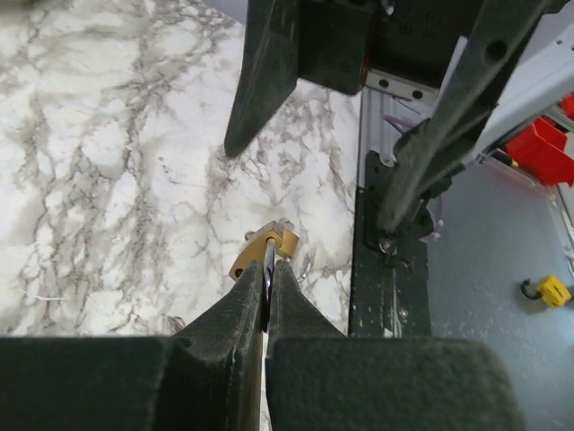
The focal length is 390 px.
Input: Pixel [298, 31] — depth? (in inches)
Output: I'd estimate 8.3 inches.
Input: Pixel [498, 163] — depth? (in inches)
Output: I'd estimate 34.4 inches.
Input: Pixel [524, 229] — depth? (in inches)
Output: I'd estimate 30.4 inches.
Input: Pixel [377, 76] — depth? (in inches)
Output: I'd estimate 8.6 inches.
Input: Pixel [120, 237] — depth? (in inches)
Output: I'd estimate 15.4 inches.
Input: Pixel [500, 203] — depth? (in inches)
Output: I'd estimate 30.8 inches.
